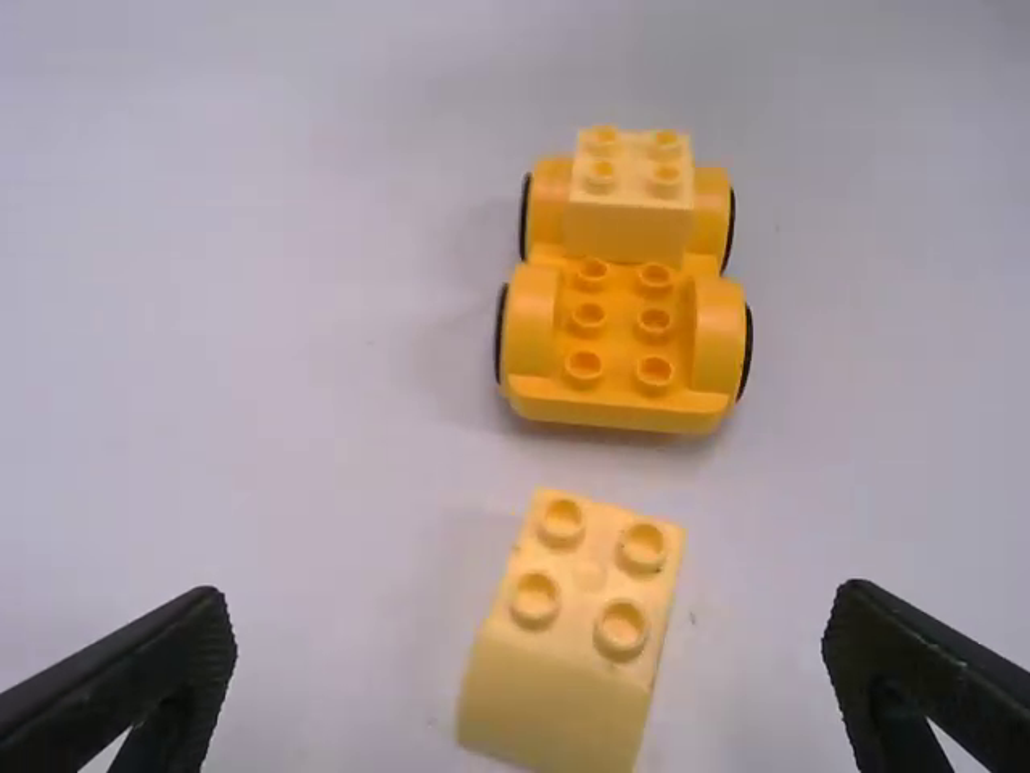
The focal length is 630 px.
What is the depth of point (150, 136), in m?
0.24
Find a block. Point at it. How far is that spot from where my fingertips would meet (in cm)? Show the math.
Where the fingertips would meet: at (532, 620), depth ≈ 9.5 cm
Block: at (567, 651), depth ≈ 11.0 cm
Forward = object depth - fingertip depth = 11.0 - 9.5 = 1.5 cm
Right of the fingertips ≈ 0.6 cm
Down from the fingertips ≈ 1.1 cm
Distance = sqrt(forward^2 + right^2 + down^2) = sqrt(1.5^2 + 0.6^2 + 1.1^2) = 2.0 cm
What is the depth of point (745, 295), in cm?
19.0
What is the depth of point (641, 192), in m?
0.16
